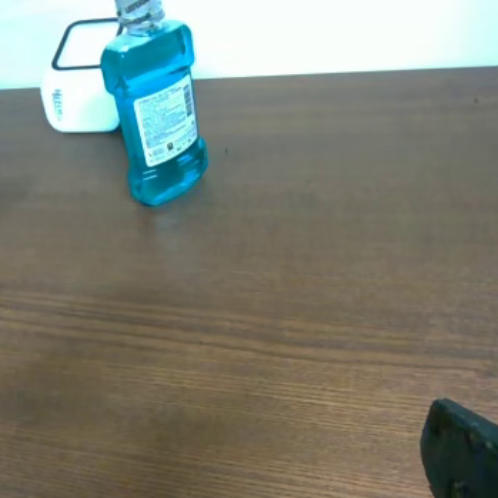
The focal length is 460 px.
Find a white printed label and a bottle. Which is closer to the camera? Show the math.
White printed label: at (166, 119), depth ≈ 36.6 cm
Bottle: at (147, 56), depth ≈ 33.0 cm
Comparison: 33.0 < 36.6
Closer to the camera: bottle
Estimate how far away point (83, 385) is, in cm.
27.7
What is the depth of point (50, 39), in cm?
61.4
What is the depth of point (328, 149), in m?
0.440
